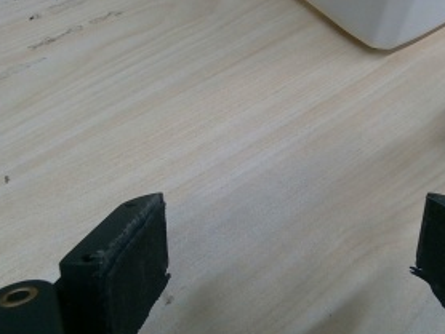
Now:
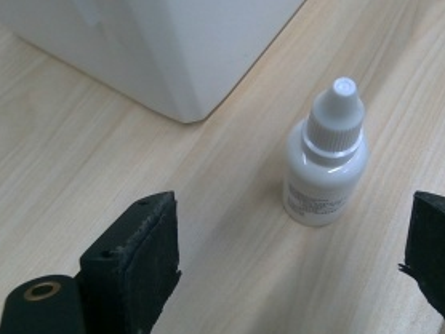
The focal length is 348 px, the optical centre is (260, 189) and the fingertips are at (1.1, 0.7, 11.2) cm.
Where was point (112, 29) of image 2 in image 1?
out of view
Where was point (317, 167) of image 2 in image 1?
out of view
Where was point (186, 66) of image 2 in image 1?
out of view
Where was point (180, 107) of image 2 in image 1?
[381, 26]
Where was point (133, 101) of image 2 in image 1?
[321, 15]
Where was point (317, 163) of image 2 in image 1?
out of view
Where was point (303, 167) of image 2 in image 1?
out of view
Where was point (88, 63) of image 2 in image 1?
out of view
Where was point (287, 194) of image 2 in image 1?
out of view
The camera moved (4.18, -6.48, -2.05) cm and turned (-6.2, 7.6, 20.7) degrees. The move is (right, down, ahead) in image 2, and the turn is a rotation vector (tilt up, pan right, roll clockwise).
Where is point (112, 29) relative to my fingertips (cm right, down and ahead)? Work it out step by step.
In image 1: out of view, so can't triangulate
Depth by eye ≈ 13.4 cm
Right of the camera = (x − centre x) × depth ÷ focal length = (112 − 260) × 13.4 ÷ 348 = -5.7 cm
Down from the camera = (y − centre y) × depth ÷ focal length = (29 − 189) × 13.4 ÷ 348 = -6.2 cm
Offset = (right, down, depth) − fingertips = (-5.7, -6.2, 13.4) − (1.1, 0.7, 11.2) = (-6.8, -6.9, 2.2) cm
Between the fingers? no
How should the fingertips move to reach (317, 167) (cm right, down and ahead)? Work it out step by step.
In image 1: out of view, so can't triangulate
Depth by eye ≈ 12.2 cm
Right of the camera = (x − centre x) × depth ÷ focal length = (317 − 260) × 12.2 ÷ 348 = 2.0 cm
Down from the camera = (y − centre y) × depth ÷ focal length = (167 − 189) × 12.2 ÷ 348 = -0.8 cm
Offset = (right, down, depth) − fingertips = (2.0, -0.8, 12.2) − (1.1, 0.7, 11.2) = (0.9, -1.5, 1.0) cm
Between the fingers? maybe
